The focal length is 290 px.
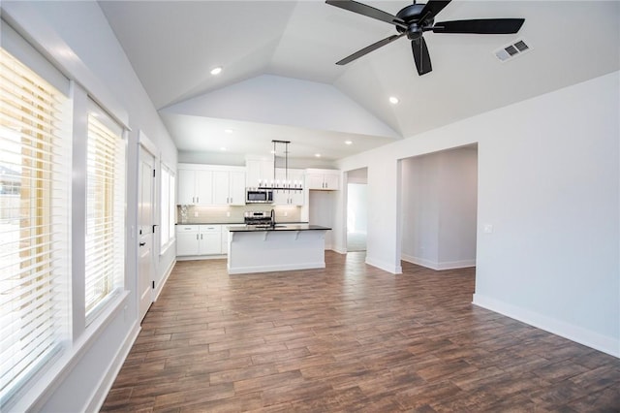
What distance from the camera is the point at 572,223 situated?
323 centimetres

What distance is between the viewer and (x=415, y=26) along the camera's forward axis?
223cm

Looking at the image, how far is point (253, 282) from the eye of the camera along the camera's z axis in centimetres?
521

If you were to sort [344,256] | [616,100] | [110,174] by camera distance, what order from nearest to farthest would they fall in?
[110,174] → [616,100] → [344,256]

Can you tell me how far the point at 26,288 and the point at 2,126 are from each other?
0.73m

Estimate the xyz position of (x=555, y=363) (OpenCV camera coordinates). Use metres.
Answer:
(2.29, 1.46, 2.71)

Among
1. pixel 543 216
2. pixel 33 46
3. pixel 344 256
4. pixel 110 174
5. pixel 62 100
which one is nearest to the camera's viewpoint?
pixel 33 46

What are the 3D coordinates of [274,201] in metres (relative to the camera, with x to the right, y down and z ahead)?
(-0.99, -0.15, 8.13)

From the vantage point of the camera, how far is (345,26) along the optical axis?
3410 millimetres

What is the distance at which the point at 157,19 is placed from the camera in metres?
2.40

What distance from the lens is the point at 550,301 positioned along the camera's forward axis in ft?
11.2

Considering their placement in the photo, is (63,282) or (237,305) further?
(237,305)

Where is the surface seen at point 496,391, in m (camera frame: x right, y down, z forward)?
(1.46, 1.44, 2.27)

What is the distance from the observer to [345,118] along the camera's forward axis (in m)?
5.23

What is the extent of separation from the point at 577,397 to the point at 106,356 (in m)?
3.62

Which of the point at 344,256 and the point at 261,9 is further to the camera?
the point at 344,256

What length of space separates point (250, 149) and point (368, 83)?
353 centimetres

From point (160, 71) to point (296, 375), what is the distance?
334 cm

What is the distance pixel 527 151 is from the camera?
367cm

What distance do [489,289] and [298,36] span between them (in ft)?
14.1

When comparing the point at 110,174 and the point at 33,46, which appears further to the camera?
the point at 110,174

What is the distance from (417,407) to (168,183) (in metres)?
5.63

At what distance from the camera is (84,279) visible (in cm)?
185
